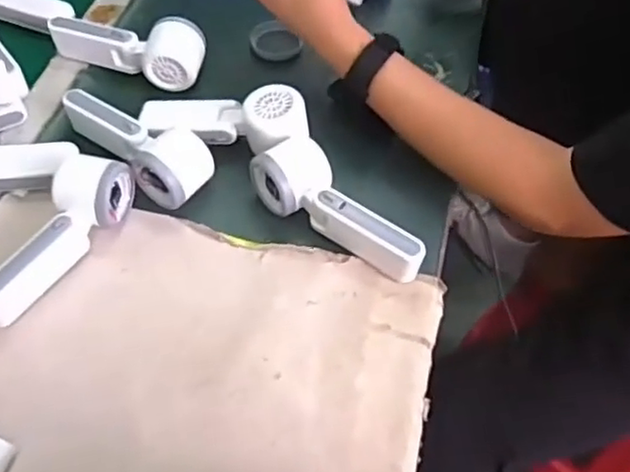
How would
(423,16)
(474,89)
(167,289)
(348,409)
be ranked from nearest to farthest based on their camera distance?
1. (348,409)
2. (167,289)
3. (474,89)
4. (423,16)

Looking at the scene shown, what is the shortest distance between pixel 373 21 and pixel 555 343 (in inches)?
16.84

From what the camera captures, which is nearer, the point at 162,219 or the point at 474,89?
the point at 162,219

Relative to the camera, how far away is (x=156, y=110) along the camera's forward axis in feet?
1.994

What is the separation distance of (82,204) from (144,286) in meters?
0.087

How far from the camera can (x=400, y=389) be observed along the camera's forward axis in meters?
0.489

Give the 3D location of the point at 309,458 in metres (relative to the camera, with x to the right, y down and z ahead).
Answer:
(-0.004, 0.162, 0.460)

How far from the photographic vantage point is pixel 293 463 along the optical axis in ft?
1.499

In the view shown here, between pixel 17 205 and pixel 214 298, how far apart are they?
21.4 centimetres

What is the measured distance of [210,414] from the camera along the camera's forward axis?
0.468 meters

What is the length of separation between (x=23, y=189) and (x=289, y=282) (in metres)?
0.268

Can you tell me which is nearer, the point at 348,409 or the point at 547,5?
the point at 348,409

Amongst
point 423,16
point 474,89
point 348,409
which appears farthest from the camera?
point 423,16

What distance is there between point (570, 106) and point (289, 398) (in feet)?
1.568

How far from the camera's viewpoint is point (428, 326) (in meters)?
0.522

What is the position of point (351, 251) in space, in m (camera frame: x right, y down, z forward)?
(0.031, 0.013, 0.549)

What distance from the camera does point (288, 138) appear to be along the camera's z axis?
22.65 inches

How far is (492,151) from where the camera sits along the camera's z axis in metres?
0.546

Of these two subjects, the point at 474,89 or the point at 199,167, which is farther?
the point at 474,89

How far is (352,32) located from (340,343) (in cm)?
27.5

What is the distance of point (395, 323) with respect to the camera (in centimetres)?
52.1

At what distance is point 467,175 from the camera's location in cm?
56.4

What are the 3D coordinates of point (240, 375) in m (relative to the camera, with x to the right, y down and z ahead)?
(-0.058, 0.109, 0.490)
